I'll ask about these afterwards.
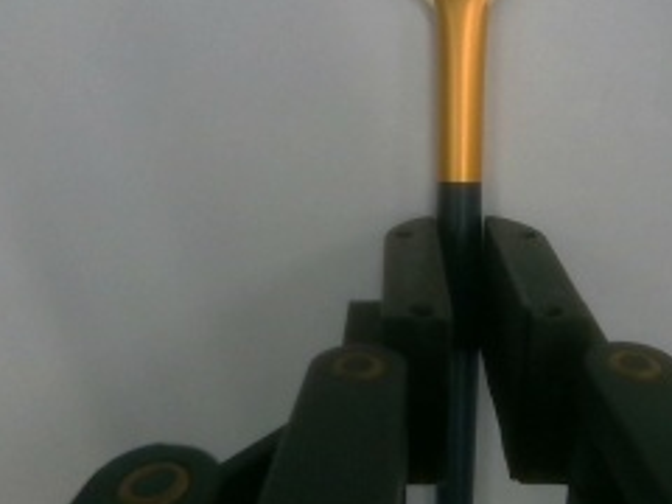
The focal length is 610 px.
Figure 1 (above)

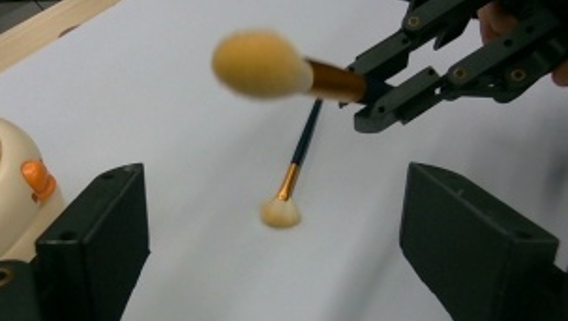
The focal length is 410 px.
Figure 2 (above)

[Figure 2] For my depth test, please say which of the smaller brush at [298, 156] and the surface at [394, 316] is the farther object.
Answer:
The smaller brush at [298, 156] is the farther one.
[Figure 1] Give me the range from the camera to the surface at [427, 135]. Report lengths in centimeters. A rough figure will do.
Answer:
The depth is 10 cm.
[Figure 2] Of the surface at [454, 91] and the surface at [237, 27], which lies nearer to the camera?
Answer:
It's the surface at [454, 91].
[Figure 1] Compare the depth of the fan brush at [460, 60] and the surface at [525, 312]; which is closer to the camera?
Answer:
The surface at [525, 312] is the nearer one.
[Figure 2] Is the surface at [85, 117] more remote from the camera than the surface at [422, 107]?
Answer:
Yes.
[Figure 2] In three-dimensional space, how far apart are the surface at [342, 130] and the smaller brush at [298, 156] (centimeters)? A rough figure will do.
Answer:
Roughly 6 cm.
